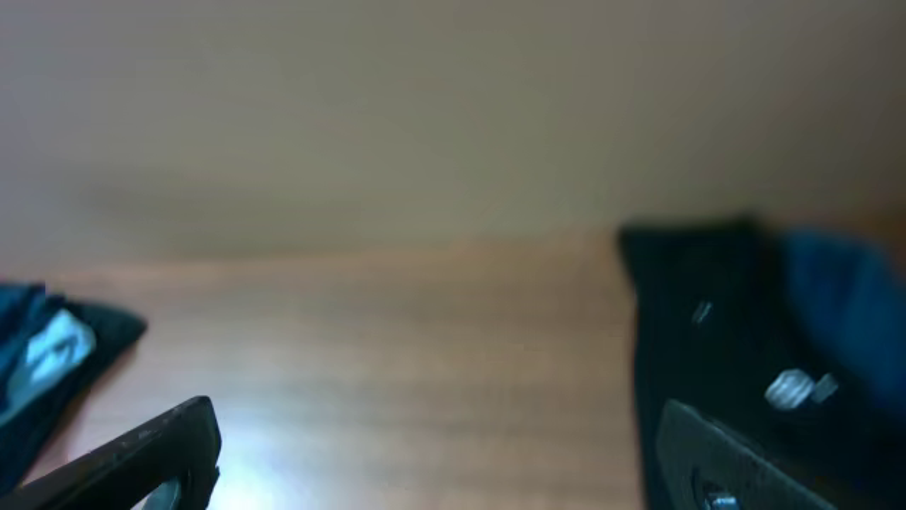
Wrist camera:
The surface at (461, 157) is 14 cm above the work surface.
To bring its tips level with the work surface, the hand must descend 35 cm.
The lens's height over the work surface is 44 cm.
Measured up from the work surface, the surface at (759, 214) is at 2 cm.
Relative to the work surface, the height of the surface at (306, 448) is 0 cm.
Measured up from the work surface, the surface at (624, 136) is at 15 cm.
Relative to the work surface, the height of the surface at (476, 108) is 20 cm.
